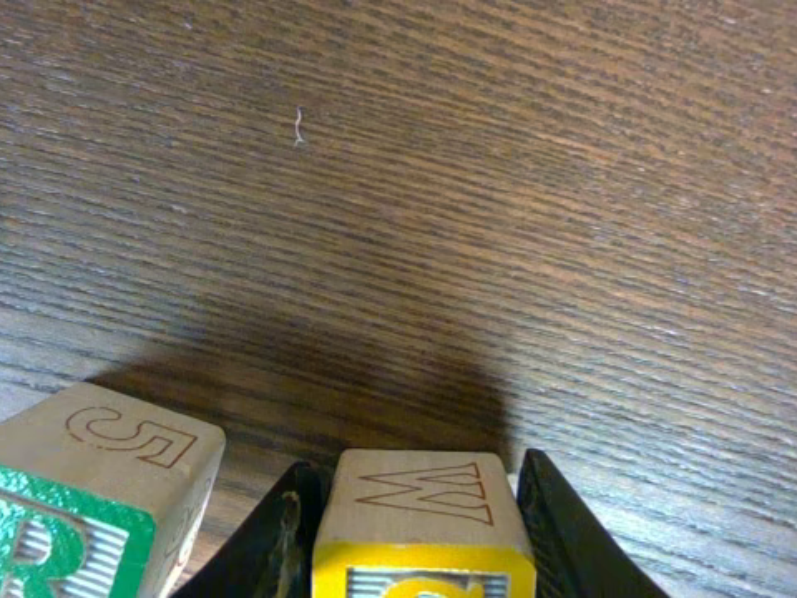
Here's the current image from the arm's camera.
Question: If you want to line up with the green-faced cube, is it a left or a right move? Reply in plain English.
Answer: Relative to my fingers, the green-faced cube is on my left.

